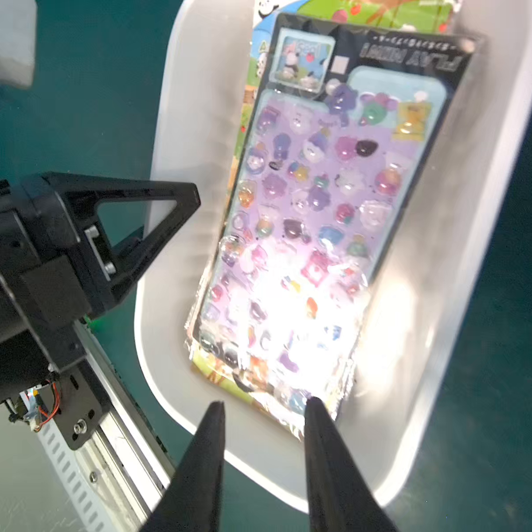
**How far to the side of the end effector does the white storage box seen at column 196, row 106 lie, in cm? Format: JSON Positive means right.**
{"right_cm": -4.1}

**How far does the arm still need to advance before the fingertips are even with the white storage box seen at column 196, row 106, in cm? Format: JSON**
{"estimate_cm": 14.3}

